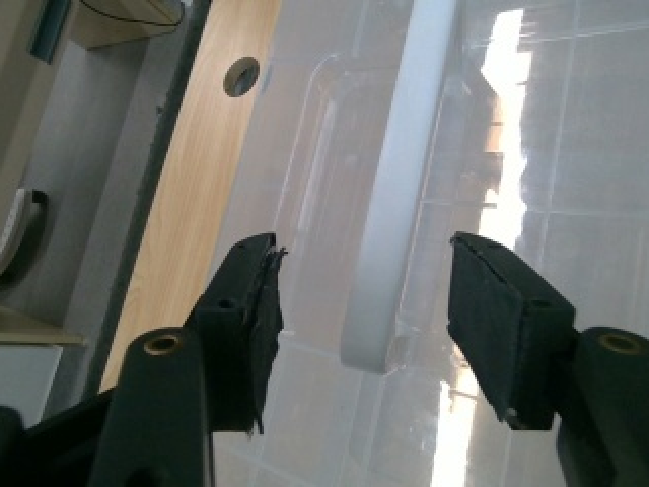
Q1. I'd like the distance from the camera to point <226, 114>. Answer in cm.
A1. I'd say 48.2 centimeters.

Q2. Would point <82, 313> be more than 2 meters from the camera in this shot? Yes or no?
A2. No

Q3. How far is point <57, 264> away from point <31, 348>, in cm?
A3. Just about 39.0 centimeters.

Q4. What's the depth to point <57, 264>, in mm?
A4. Estimated at 1578 millimeters.

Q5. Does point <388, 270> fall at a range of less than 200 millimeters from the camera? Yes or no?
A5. Yes

